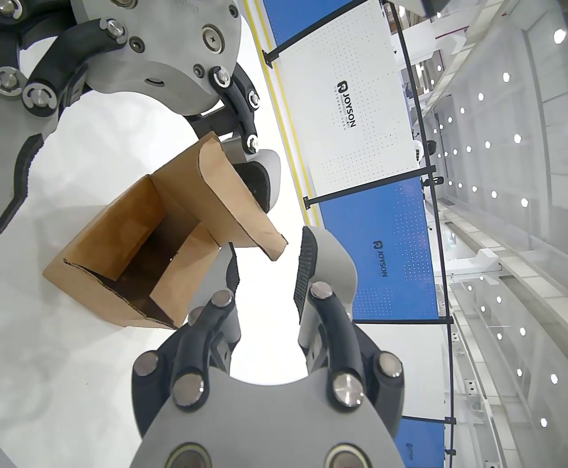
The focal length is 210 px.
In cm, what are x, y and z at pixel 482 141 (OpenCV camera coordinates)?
(483.6, -224.5, 454.6)

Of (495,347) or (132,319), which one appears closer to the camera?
(132,319)

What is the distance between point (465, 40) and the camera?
3.644 m

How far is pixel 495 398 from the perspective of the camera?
3.717 metres

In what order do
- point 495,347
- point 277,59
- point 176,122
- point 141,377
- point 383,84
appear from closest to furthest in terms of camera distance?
point 141,377 < point 176,122 < point 383,84 < point 277,59 < point 495,347

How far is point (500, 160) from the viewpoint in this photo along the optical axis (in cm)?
417.1

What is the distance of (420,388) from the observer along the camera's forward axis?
2357 mm

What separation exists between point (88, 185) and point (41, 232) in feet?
0.179

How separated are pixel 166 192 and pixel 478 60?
6.921 m

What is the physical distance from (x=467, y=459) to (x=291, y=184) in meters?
6.158

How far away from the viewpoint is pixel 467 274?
4.139m

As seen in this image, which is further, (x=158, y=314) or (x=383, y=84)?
(x=383, y=84)

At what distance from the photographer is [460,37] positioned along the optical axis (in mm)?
3649

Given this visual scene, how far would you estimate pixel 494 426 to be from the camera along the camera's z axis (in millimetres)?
3468

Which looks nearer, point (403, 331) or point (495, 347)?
point (403, 331)

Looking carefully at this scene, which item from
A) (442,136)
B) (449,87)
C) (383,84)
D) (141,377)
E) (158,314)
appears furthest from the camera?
(442,136)

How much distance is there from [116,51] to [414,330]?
2855mm

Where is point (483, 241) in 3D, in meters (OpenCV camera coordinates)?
(4.680, 0.076, 4.516)

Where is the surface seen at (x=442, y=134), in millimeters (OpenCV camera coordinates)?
(4866, -2999, 5812)

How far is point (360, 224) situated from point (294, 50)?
182.1 centimetres

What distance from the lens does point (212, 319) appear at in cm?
7.8

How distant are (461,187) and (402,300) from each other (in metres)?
5.542

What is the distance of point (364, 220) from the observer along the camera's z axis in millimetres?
2142
